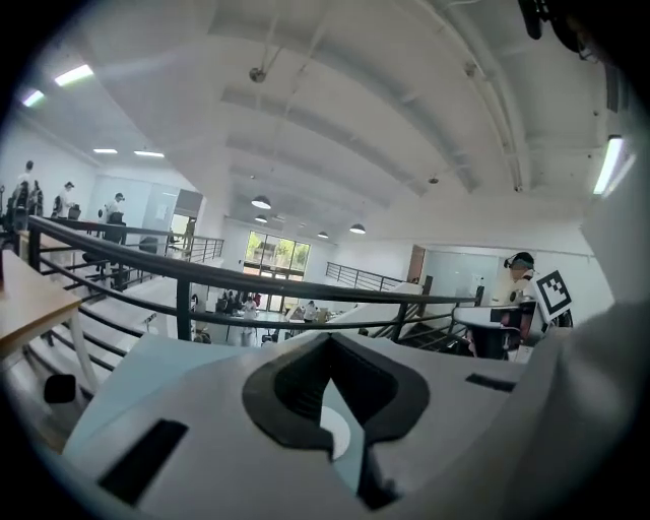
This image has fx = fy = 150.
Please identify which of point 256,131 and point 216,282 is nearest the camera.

Point 216,282.

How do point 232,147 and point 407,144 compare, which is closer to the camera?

Point 407,144.

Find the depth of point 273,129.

About 2.81 metres.

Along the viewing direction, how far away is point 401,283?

About 3.46 metres.

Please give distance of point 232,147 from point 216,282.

About 4.97 metres.

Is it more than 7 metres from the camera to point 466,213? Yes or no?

No.

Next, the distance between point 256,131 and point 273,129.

About 0.50 metres.

